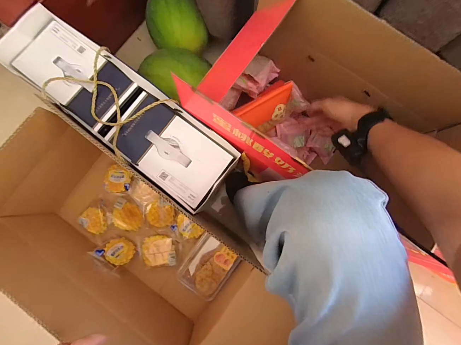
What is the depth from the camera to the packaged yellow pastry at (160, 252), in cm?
66.7
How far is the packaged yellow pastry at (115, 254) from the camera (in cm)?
63.9
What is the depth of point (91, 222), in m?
0.644
